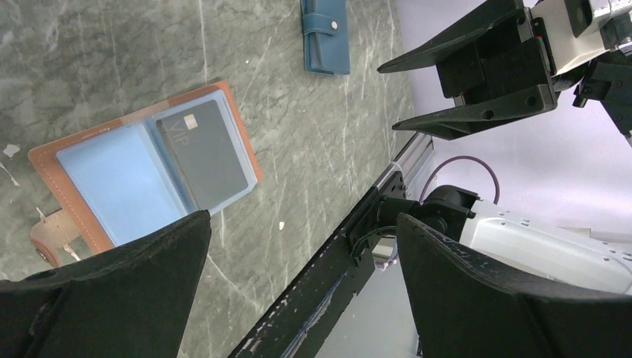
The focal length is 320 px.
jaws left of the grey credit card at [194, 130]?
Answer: No.
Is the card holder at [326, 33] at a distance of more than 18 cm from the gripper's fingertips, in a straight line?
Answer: Yes.
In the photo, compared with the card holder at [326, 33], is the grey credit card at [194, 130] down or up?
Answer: Down.
